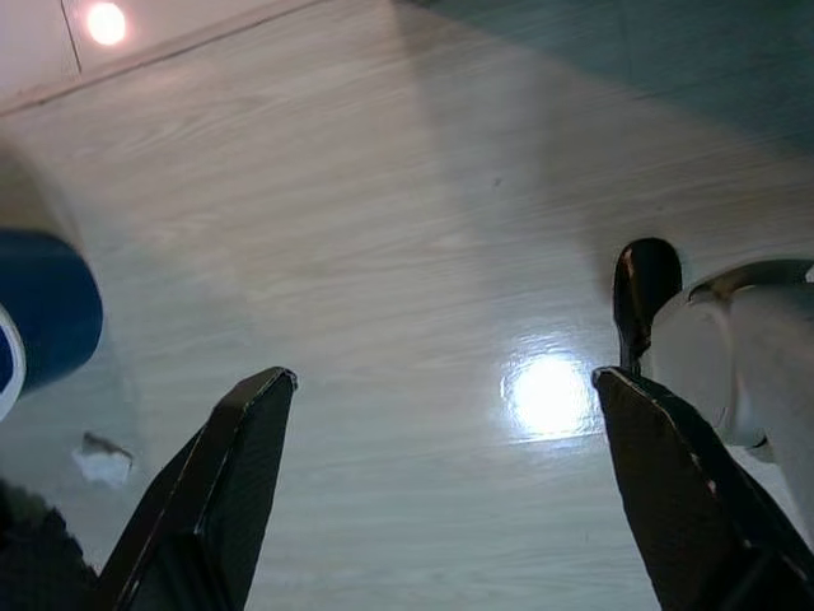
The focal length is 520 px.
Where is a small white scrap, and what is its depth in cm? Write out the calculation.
Location: (98, 457)
Opposite edges: (77, 449), (128, 475)
Apparent size = sqrt((128 - 77)^2 + (475 - 449)^2) = 57 px
Actual size ≈ 8.6 cm
Depth = focal length * actual size / apparent size = 520 * 8.6 / 57 = 78.5 cm
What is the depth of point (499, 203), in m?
0.611
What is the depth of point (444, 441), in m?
0.667
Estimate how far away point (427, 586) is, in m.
0.711
